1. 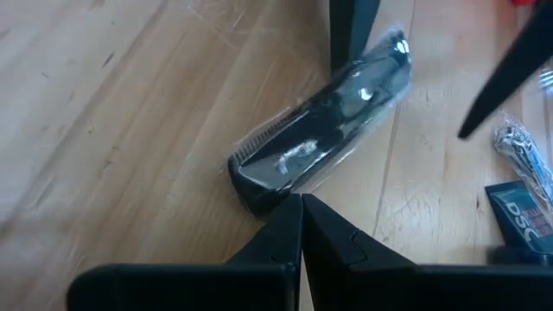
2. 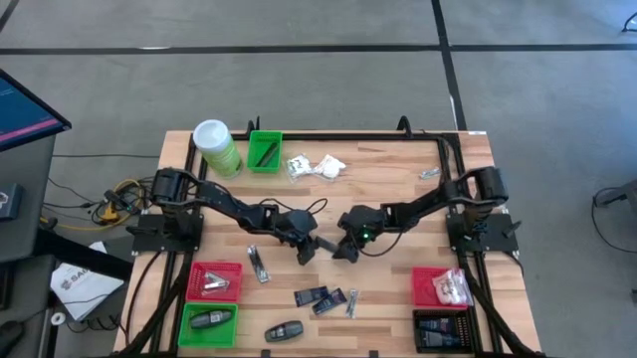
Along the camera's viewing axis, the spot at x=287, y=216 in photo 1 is 8 cm out.
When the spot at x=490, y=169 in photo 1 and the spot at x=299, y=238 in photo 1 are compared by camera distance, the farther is the spot at x=490, y=169 in photo 1.
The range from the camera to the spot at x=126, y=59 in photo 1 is 10 cm.
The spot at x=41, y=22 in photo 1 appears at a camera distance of 9 cm.
